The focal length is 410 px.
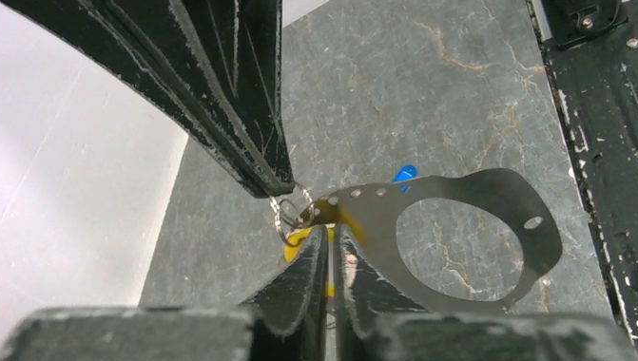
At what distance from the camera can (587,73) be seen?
1.364ft

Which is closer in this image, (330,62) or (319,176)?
(319,176)

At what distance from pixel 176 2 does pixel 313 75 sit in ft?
2.109

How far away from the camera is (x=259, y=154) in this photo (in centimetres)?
13.5

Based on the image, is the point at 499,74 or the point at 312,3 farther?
the point at 312,3

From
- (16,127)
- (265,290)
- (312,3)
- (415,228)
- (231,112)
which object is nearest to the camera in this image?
(265,290)

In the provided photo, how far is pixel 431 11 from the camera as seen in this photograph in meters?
0.616

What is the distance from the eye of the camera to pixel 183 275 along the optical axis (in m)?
0.691

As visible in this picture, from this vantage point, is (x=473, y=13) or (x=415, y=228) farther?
(x=473, y=13)

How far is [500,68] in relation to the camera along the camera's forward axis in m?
0.488

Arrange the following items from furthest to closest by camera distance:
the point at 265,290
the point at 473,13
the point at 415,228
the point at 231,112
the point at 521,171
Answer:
the point at 473,13 → the point at 415,228 → the point at 521,171 → the point at 231,112 → the point at 265,290

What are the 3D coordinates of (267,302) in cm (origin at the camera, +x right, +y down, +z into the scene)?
(-1.0, 2.5, 8.3)

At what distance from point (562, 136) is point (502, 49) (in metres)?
0.154

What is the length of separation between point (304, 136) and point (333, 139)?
6.5 cm

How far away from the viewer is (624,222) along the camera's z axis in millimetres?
335

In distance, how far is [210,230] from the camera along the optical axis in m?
0.701

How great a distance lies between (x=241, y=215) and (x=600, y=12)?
54.4cm

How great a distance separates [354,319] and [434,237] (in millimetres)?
390

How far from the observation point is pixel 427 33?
59.9 cm

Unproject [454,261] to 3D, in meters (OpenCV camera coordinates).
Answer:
(0.138, 0.083, 0.413)

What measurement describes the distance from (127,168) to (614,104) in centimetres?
79.7

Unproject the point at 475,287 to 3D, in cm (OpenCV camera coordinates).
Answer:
(15.1, 10.3, 38.7)

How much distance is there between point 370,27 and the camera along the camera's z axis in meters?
0.696
